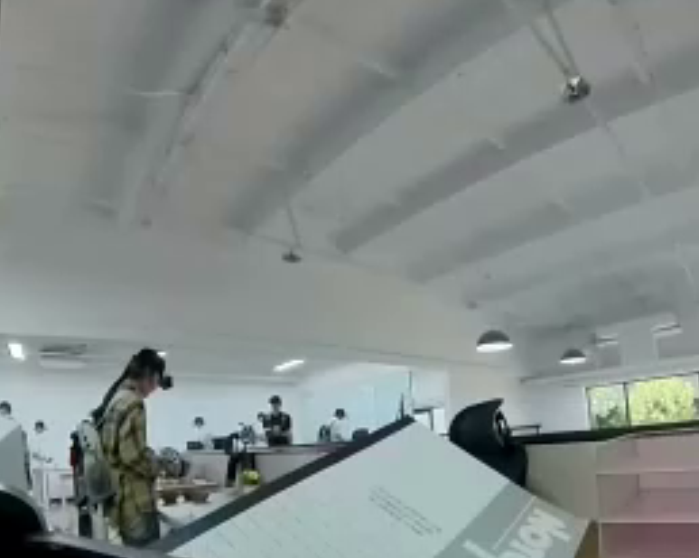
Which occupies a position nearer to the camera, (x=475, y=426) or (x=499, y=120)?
(x=475, y=426)

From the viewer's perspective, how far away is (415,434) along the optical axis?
0.238 m

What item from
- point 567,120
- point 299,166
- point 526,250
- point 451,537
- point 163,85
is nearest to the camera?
point 451,537

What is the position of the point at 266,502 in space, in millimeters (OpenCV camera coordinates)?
(-44, 104, 178)

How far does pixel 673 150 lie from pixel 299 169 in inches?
145.30

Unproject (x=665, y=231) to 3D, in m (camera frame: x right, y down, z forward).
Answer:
(3.892, -0.822, 4.322)

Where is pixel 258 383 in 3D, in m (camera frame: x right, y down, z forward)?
(-1.292, 1.400, 5.622)

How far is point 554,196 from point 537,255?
110.4 cm

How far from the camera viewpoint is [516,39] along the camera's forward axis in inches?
108.44

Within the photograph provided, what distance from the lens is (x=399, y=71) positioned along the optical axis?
123.94 inches

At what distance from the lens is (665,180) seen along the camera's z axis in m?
3.689

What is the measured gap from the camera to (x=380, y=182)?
452.5 centimetres

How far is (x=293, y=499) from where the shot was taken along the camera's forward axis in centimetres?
18.0

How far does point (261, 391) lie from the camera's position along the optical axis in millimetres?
5575

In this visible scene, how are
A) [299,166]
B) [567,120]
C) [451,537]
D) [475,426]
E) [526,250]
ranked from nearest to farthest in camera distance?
[451,537] < [475,426] < [567,120] < [299,166] < [526,250]

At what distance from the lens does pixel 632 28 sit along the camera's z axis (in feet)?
8.223

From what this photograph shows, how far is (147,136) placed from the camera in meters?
3.313

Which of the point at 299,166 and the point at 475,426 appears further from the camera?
the point at 299,166

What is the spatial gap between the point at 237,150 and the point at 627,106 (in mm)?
3422

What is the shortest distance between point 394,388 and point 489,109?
3880mm

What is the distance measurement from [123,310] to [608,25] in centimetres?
515.2

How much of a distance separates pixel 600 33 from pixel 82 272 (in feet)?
16.957

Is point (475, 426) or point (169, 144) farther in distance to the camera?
point (169, 144)
